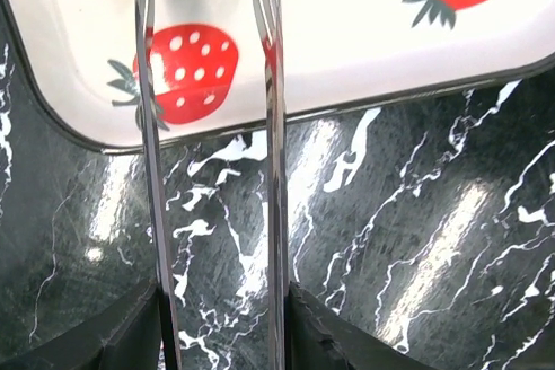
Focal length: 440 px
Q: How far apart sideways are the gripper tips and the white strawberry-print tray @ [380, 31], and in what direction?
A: 2.8in right.
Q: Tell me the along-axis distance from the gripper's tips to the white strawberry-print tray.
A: About 4.8in.
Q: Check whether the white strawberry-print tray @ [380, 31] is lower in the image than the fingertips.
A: No.
